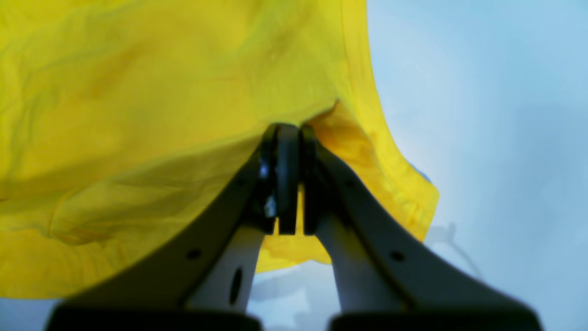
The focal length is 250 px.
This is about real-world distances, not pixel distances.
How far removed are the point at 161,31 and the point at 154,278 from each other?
20.9 cm

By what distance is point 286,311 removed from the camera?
236 mm

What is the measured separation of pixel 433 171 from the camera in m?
0.208

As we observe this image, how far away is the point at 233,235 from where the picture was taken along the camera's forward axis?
0.212 ft

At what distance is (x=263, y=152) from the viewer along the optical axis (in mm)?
96

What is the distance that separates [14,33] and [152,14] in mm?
130

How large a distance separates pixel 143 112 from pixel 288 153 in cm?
16.6

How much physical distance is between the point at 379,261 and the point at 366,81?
151 mm

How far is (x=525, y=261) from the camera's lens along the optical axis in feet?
0.713

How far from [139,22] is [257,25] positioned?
0.309 feet

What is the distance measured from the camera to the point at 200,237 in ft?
0.207

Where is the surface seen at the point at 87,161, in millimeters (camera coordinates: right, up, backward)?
(-164, 4, -198)

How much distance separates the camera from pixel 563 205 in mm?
205

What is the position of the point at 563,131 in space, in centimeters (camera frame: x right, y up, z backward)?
(20.7, 2.6, -19.0)

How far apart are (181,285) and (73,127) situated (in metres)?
0.231

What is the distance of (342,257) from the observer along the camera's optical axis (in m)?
0.077

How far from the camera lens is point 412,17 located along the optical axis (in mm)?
185

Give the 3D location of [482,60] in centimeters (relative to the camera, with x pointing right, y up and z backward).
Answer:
(14.1, 7.8, -18.7)
